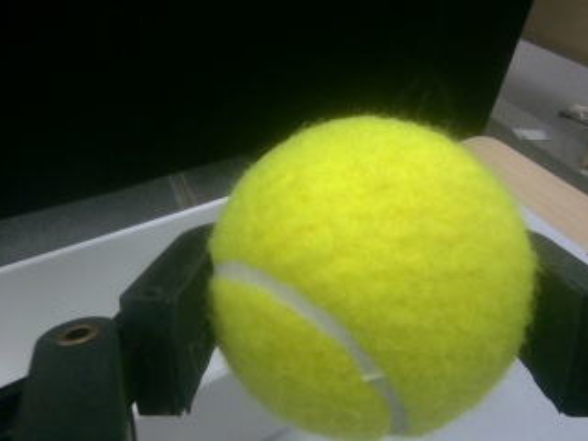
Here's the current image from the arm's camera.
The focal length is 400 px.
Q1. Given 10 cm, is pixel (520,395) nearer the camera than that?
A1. No.

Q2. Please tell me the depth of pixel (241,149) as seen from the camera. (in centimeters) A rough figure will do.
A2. Somewhere near 123 cm.

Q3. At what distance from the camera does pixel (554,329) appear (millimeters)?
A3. Maybe 74 mm.

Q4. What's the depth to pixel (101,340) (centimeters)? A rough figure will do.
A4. It's 6 cm away.

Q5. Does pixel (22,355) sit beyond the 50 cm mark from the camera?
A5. No.

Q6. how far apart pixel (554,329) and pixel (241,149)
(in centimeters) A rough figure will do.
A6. Somewhere around 120 cm.

